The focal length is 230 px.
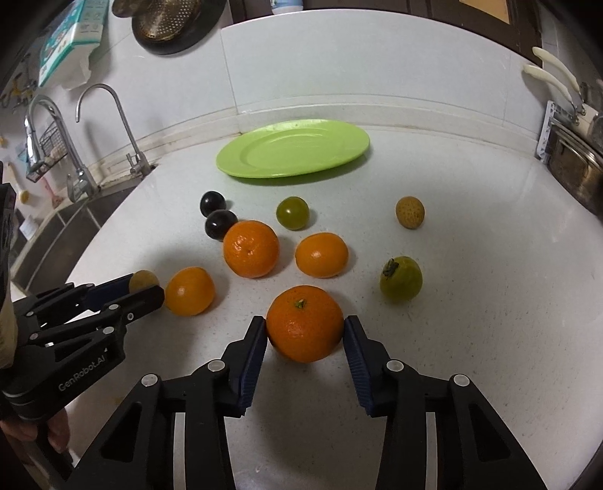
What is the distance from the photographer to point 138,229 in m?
0.240

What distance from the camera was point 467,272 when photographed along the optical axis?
0.149 m

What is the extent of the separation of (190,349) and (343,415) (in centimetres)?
10.5

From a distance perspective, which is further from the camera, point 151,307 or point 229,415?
point 151,307

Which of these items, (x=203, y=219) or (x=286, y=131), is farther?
(x=286, y=131)

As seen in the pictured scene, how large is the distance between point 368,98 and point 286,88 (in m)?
0.156

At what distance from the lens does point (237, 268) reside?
0.151m

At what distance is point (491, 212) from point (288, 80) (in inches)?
15.50

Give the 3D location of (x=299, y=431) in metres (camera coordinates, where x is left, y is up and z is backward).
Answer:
(0.003, -0.090, -0.098)

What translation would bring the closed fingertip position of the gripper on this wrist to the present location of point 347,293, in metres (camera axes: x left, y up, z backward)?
(-0.027, 0.014, -0.023)

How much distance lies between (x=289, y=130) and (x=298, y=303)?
347mm

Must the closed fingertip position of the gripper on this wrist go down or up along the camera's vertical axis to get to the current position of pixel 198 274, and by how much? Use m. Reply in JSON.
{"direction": "up", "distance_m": 0.027}

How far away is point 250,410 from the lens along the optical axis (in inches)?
4.22

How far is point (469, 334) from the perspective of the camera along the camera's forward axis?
0.386ft

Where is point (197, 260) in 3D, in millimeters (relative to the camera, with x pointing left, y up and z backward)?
(94, -1, -189)

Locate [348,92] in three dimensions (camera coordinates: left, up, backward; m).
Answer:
(-0.082, 0.310, -0.346)

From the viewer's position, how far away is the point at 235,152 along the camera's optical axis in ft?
1.018

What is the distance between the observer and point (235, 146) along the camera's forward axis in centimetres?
32.2

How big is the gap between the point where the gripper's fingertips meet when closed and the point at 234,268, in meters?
0.062

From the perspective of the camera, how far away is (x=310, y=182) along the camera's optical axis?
0.249 m

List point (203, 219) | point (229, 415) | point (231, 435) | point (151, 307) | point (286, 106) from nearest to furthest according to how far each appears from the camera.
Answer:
point (229, 415), point (231, 435), point (151, 307), point (203, 219), point (286, 106)

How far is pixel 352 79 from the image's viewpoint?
1.058 feet

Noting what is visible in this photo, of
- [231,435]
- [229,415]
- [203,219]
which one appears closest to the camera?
[229,415]

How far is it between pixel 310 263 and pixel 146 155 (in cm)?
57.4

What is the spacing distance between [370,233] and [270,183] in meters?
0.135

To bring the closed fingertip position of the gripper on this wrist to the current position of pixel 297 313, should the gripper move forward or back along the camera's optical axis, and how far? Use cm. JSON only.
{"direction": "back", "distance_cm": 2.2}

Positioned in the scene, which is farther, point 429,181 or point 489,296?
point 429,181
